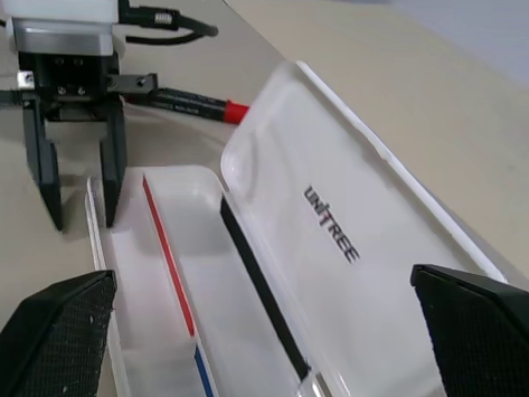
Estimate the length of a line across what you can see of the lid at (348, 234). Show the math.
Actual size ≈ 9.3 cm
Opposite edges: (278, 299), (412, 177)
Size in the image = sqrt((412 - 278)^2 + (299 - 177)^2) = 181 px
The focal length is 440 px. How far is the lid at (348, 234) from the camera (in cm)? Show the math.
Distance = focal length * actual size / size in the image = 440 * 9.3 / 181 = 22.6 cm
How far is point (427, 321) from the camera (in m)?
0.10
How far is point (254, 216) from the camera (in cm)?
27.4
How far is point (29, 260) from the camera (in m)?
0.25
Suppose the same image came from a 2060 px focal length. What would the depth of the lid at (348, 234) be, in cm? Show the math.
Distance = focal length * actual size / size in the image = 2060 * 9.3 / 181 = 105.8 cm
